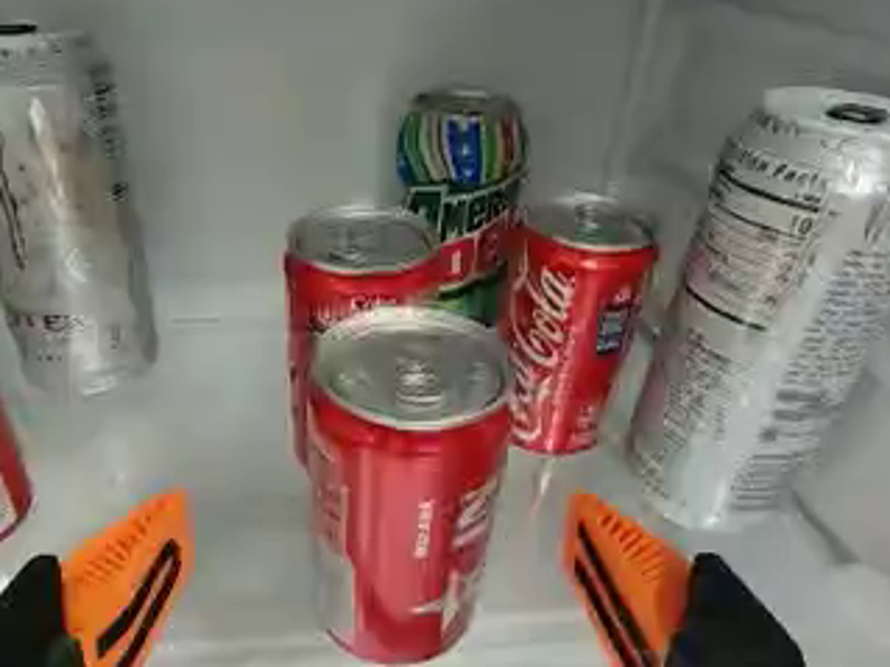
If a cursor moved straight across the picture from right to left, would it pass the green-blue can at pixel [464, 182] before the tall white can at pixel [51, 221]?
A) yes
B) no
A)
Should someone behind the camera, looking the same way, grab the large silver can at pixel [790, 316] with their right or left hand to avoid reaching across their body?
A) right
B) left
A)
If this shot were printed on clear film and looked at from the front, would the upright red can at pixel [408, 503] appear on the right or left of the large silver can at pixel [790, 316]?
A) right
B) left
B)
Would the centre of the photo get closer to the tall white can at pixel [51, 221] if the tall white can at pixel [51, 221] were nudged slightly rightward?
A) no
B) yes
B)
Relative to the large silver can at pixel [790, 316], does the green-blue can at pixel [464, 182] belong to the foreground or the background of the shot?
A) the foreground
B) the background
B)
